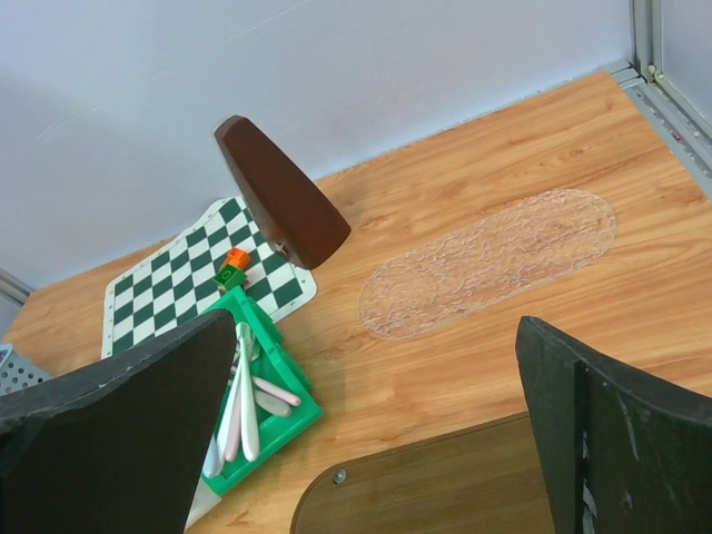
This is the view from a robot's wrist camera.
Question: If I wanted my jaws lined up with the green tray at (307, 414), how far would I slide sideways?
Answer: left: 7.4cm

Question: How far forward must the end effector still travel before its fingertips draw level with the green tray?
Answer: about 9.5cm

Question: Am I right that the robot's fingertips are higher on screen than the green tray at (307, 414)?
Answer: yes

